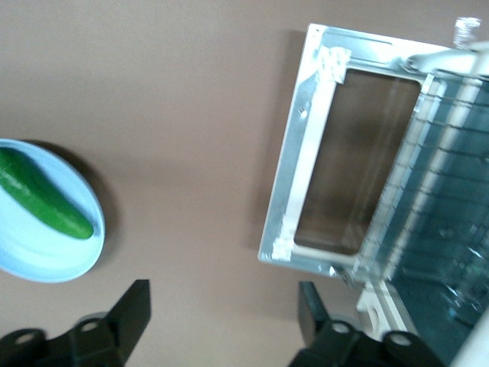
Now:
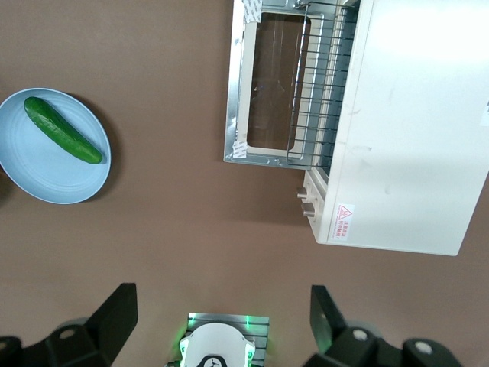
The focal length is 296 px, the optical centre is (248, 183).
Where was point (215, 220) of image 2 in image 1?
[235, 314]
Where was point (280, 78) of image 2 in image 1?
[352, 155]
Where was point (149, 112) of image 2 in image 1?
[160, 179]
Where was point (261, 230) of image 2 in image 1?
[293, 331]
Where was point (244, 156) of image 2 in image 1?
[288, 258]
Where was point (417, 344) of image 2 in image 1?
on the gripper
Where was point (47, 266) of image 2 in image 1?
hidden
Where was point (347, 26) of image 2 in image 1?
[479, 104]
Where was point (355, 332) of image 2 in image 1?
on the gripper
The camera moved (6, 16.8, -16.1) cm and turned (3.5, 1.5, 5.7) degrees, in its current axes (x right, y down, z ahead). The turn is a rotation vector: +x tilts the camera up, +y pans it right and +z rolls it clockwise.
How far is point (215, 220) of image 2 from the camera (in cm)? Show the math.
Same point in image 1: (235, 314)
Lens distortion: small
Corrected for the turn = (235, 314) rotated by (-3.5, -1.5, -5.7) degrees = (241, 337)
Shift in y = 337 - 220 = 117 px
Pixels from centre = 337 - 183 = 154 px
Depth = (focal length * move down - pixels from centre * move ahead) / shift = (296 * 16.8 - 154 * (-16.1)) / 117 = (4972.8 - (-2479.4)) / 117 = 7452.2 / 117 = 63.7 cm
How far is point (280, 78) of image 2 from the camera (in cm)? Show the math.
Same point in image 1: (352, 155)
Lens distortion: small
Corrected for the turn = (352, 155) rotated by (-3.5, -1.5, -5.7) degrees = (341, 164)
Shift in y = 164 - 78 = 86 px
Pixels from centre = 164 - 183 = -19 px
Depth = (focal length * move down - pixels from centre * move ahead) / shift = (296 * 16.8 - (-19) * (-16.1)) / 86 = (4972.8 - 305.9) / 86 = 4666.9 / 86 = 54.3 cm
